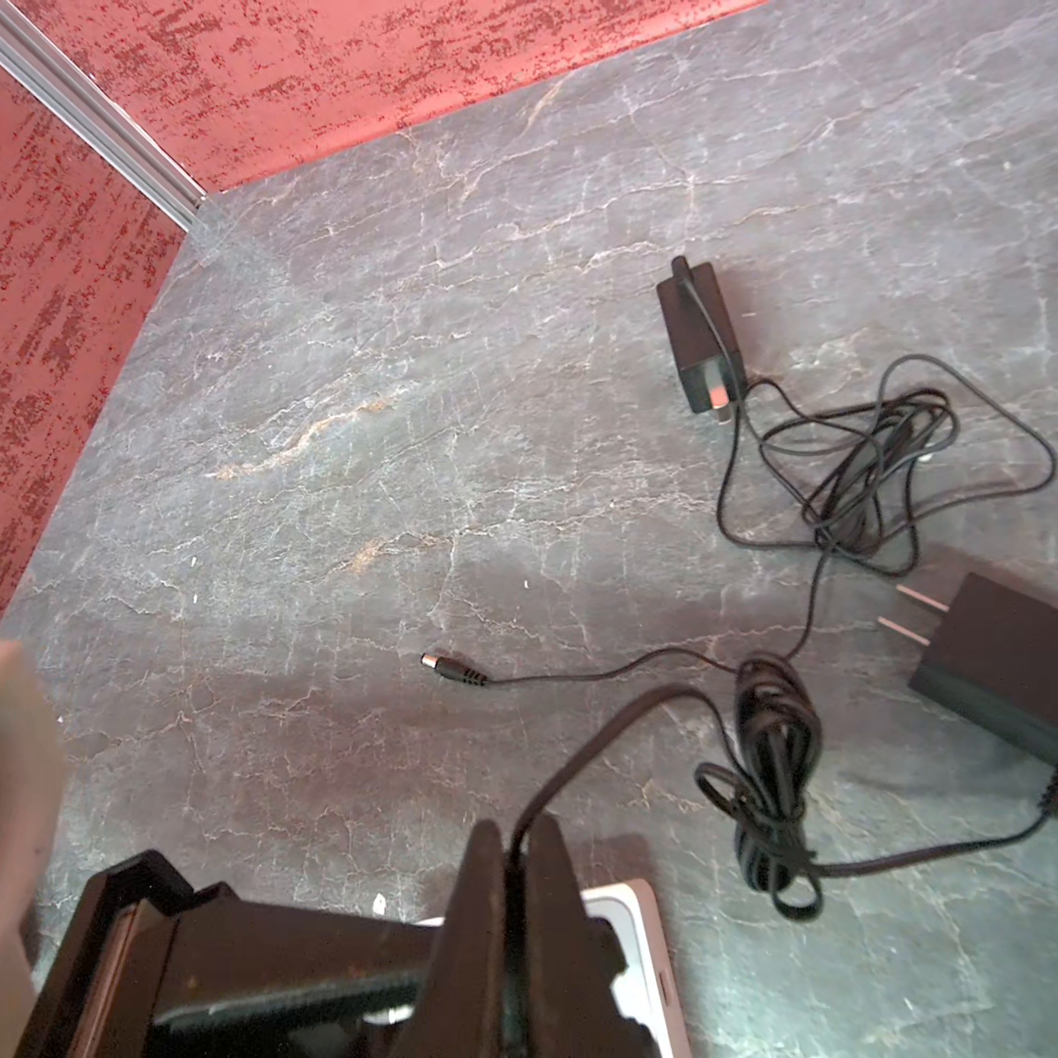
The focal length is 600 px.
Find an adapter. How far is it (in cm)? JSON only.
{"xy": [1031, 683], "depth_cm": 16.8}
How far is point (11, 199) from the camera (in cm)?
56.1
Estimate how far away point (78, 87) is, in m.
0.580
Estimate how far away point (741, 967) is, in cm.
19.6
